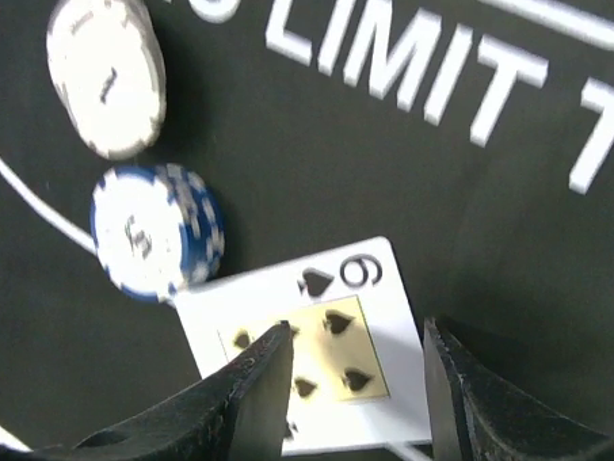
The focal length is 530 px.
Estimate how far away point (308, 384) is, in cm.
17.4
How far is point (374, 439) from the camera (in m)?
0.169
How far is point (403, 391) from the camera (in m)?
0.161
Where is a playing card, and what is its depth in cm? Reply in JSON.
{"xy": [358, 395], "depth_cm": 16.8}
